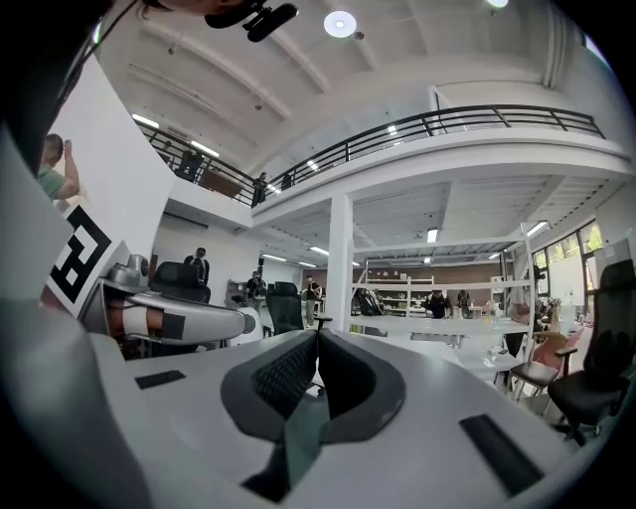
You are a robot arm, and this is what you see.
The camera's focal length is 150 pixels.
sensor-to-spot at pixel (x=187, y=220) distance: 2.76m
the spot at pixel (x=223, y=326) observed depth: 0.10m
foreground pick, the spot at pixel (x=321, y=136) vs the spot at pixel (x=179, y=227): the spot at pixel (x=179, y=227)
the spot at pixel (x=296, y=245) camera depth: 4.54m
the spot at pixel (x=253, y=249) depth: 4.68m
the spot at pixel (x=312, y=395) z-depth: 1.19m
